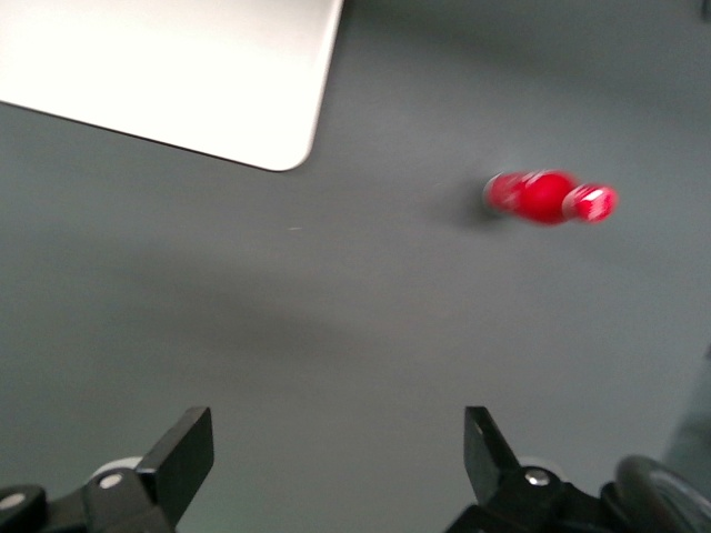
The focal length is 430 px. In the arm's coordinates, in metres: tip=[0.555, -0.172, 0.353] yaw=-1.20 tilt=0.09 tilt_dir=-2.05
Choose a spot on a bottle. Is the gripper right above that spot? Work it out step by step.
Bottle: at (544, 197)
Where the gripper would land: (335, 255)
Error right in the image ≈ 0.172 m
Error up in the image ≈ 0.068 m
Image right, in the arm's axes = (cos(yaw), sin(yaw)) = (cos(-1.20), sin(-1.20)) = (0.362, -0.932)
Image up, in the arm's axes = (-sin(yaw), cos(yaw)) = (0.932, 0.362)
Move = error right × image right + error up × image up = 0.172 × (0.362, -0.932) + 0.068 × (0.932, 0.362) = (0.126, -0.136) m
Target = tip + move = (0.555, -0.172) + (0.126, -0.136) = (0.681, -0.308) m
Length of the move = √(0.126² + (-0.136)²) = 0.185 m
Lined up (within 0.02 m)? 0.185 ≥ 0.02, so no
